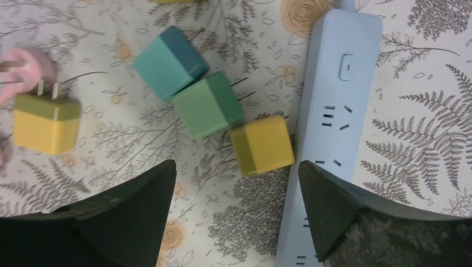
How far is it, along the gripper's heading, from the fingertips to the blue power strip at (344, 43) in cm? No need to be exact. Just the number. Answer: 8
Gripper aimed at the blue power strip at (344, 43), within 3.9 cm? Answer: No.
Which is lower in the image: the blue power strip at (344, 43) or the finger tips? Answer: The finger tips.
